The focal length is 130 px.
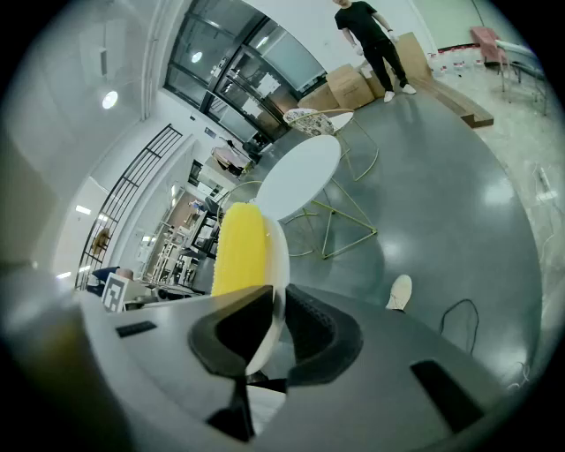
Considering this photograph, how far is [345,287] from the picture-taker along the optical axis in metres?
0.761

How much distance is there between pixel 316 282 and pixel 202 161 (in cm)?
633.0

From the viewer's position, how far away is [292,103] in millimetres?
2749

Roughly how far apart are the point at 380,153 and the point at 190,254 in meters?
2.712

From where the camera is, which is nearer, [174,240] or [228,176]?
[174,240]

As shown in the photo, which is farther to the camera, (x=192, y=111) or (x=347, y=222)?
(x=192, y=111)

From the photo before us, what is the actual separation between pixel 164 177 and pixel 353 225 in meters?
5.090

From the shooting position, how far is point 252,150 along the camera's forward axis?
13.244 feet

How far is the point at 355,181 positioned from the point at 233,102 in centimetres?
418.7

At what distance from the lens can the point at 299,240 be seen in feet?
4.100

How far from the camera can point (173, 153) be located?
3.426 meters

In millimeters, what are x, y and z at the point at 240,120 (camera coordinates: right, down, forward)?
(-1301, -3231, 3464)

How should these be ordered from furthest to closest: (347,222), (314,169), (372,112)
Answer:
(372,112)
(347,222)
(314,169)

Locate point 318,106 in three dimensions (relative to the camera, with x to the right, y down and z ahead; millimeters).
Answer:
(771, -2504, 2249)

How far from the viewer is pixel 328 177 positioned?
0.385 m

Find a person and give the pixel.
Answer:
[376,40]

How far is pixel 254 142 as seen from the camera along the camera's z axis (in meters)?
4.124

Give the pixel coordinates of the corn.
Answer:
[241, 252]

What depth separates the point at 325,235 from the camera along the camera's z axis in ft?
3.516
